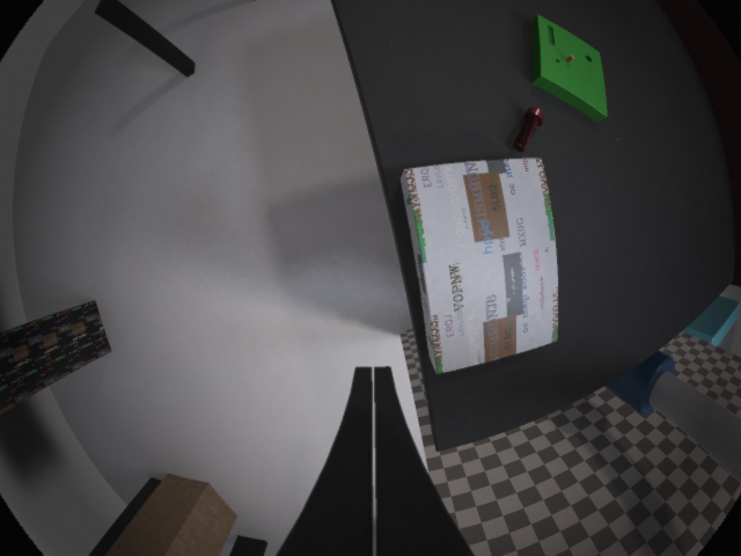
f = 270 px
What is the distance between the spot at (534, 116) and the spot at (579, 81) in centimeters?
7.8
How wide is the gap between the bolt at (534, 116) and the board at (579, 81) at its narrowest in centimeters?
3.5
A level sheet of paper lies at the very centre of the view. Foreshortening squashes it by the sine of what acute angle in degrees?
81
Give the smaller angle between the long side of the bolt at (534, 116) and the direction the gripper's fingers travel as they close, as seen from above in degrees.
57
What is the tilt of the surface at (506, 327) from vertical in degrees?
90
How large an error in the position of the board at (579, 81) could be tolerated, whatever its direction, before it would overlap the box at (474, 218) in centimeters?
8.5
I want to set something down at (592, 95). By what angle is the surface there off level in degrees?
0
